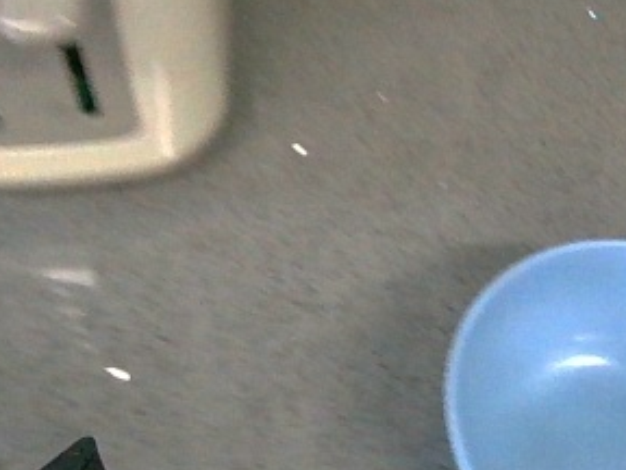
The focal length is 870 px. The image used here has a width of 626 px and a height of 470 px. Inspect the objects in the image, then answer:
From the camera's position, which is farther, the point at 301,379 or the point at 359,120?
the point at 359,120

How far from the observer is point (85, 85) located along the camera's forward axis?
14.25 inches

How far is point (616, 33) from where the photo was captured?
521 mm

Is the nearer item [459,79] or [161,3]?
[161,3]

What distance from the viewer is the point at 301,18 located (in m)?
0.52

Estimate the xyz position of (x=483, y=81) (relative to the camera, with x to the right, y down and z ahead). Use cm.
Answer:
(9.7, -8.7, 49.3)

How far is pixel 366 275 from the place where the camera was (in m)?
0.41

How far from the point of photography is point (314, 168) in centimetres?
45.1

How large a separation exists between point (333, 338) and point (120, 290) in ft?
0.33

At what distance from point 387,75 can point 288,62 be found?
5.7 centimetres

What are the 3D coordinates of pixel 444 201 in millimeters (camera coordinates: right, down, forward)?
(67, -17, 437)

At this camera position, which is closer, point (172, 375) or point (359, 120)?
point (172, 375)

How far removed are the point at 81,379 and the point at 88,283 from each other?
0.05 metres

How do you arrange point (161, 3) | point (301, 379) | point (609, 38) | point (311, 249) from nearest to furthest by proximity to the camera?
1. point (161, 3)
2. point (301, 379)
3. point (311, 249)
4. point (609, 38)

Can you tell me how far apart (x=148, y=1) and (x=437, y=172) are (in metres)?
0.18

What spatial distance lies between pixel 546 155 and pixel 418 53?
4.02 inches

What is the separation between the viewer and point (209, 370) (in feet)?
1.24

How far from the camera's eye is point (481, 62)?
0.50m

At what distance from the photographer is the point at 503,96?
48.5 cm

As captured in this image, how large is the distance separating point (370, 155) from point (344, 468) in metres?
0.17

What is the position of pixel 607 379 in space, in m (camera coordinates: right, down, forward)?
(0.126, 0.062, 0.362)

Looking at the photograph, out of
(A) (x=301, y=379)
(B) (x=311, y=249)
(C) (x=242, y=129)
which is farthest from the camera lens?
(C) (x=242, y=129)

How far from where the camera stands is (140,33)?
1.125ft
